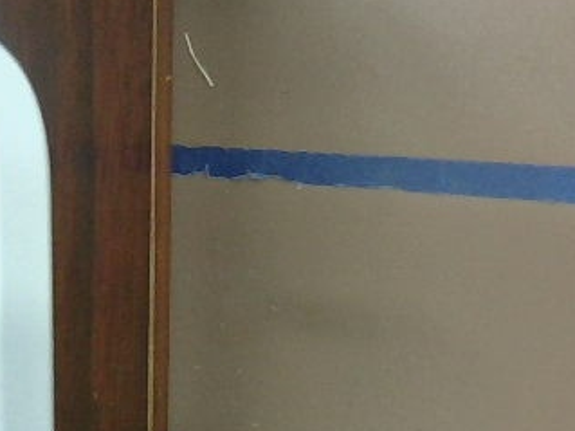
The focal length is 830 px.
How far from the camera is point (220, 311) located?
26.9 cm

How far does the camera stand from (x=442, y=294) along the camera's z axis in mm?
247

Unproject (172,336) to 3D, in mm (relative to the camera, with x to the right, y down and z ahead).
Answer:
(-39, 40, 275)

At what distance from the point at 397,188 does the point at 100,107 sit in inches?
3.50

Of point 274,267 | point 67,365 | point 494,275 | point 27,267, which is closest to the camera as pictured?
point 27,267

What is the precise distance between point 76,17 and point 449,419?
0.509ft

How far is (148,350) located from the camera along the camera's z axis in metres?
0.261

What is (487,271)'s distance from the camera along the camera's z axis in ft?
0.796

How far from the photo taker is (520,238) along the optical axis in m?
0.239

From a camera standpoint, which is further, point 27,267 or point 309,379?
point 309,379

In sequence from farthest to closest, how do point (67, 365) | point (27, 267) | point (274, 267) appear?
point (274, 267) > point (67, 365) > point (27, 267)

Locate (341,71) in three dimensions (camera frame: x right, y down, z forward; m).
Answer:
(0.016, -0.042, 0.250)

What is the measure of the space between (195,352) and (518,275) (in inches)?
4.10

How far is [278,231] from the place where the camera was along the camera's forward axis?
0.261 meters

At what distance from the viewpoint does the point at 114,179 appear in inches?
9.16

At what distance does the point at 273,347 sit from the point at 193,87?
86 mm

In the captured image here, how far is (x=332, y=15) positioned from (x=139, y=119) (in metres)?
0.064

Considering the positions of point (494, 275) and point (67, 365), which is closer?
point (67, 365)

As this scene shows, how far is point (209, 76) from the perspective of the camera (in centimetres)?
26.2

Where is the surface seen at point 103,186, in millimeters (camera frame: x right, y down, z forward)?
(-51, -8, 227)

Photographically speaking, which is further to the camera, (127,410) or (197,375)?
(197,375)

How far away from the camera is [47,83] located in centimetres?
19.8

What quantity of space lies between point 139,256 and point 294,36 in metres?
0.081
